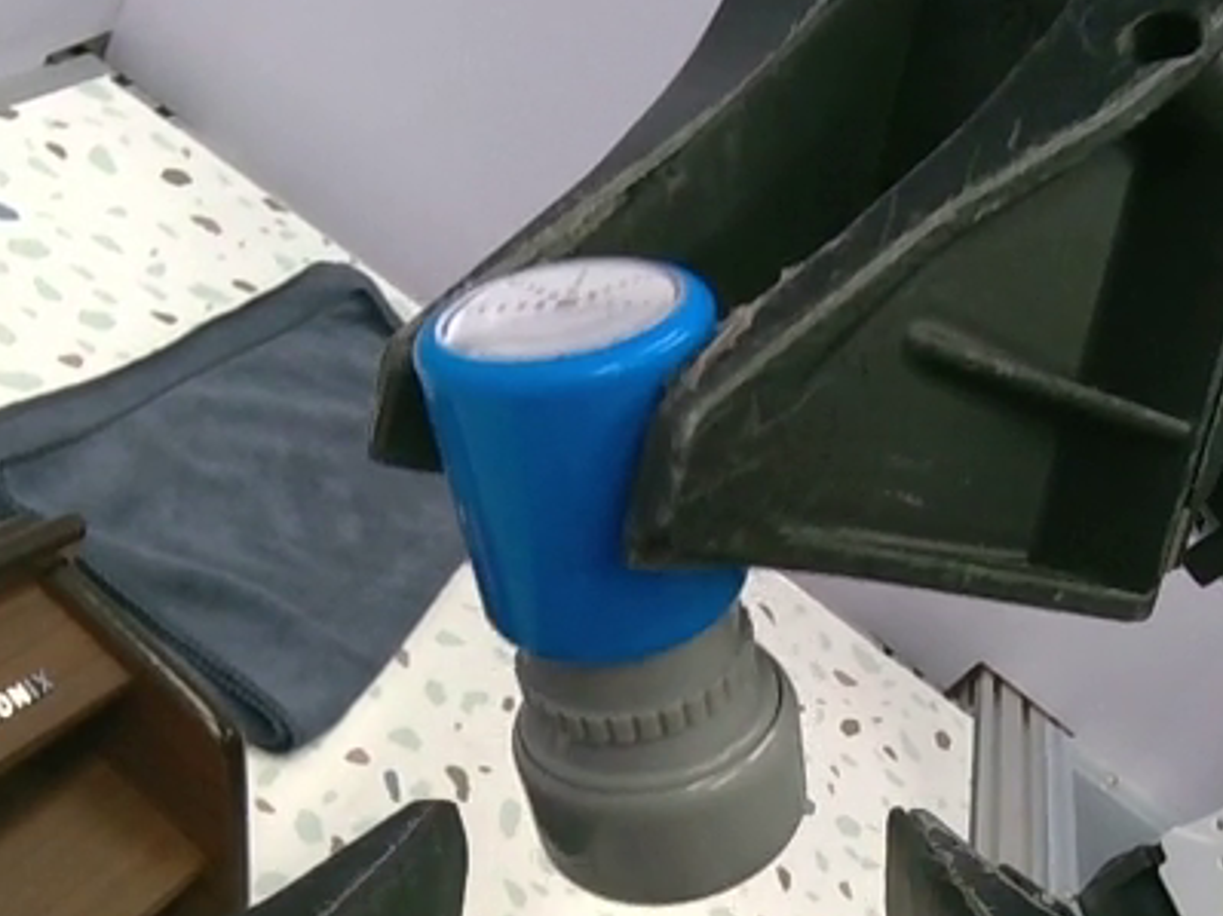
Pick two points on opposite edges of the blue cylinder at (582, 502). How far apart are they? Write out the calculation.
True span ~ 3.8 cm
Opposite edges: (558, 266), (599, 662)
Apparent span = sqrt((599 - 558)**2 + (662 - 266)**2) = 398 px
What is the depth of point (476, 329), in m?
0.10
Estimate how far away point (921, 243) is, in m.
0.11
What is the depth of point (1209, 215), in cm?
14.2
